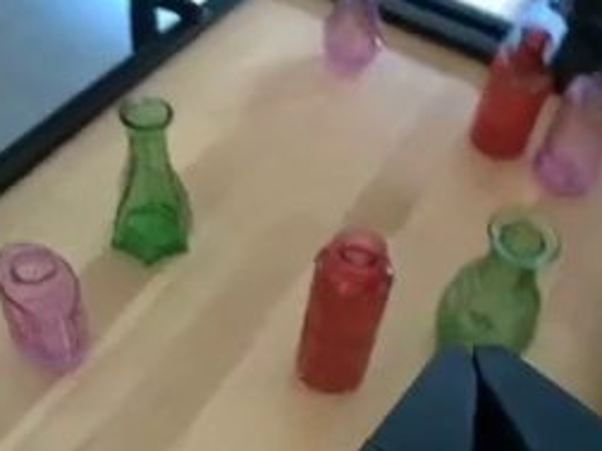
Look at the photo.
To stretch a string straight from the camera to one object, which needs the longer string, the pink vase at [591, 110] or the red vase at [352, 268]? the pink vase
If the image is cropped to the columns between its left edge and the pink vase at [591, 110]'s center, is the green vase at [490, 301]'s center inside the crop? yes
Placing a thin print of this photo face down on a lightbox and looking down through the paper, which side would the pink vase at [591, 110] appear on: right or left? left
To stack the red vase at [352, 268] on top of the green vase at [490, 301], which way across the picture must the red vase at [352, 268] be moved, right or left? right
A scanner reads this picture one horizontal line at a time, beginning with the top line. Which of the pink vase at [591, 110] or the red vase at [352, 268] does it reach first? the pink vase
